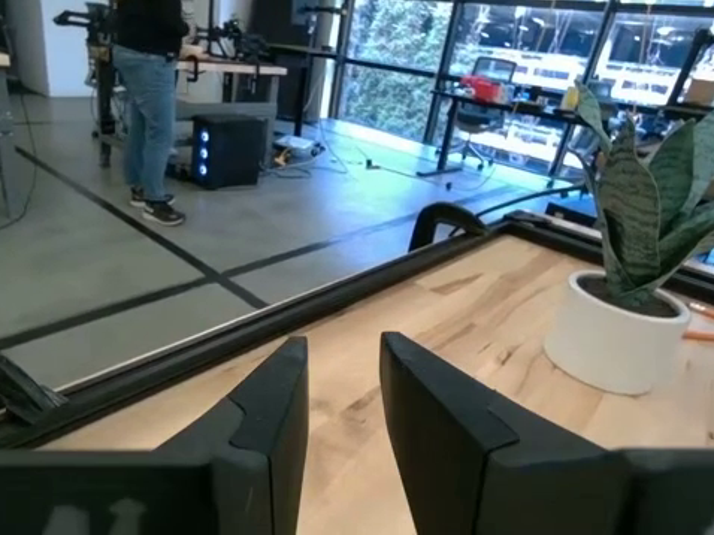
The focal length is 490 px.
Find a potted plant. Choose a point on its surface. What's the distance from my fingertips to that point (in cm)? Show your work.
Where the fingertips would meet: pixel (342, 356), depth: about 11.0 cm
Potted plant: pixel (613, 341), depth: about 40.2 cm
Forward = object depth - fingertip depth = 40.2 - 11.0 = 29.2 cm
Right of the fingertips: about 25.4 cm
Down from the fingertips: about 4.0 cm
Total distance = sqrt(forward^2 + right^2 + down^2) = sqrt(29.2^2 + 25.4^2 + 4.0^2) = 38.9 cm
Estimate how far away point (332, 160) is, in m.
4.958
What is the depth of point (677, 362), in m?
0.480
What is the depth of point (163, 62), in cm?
269.3
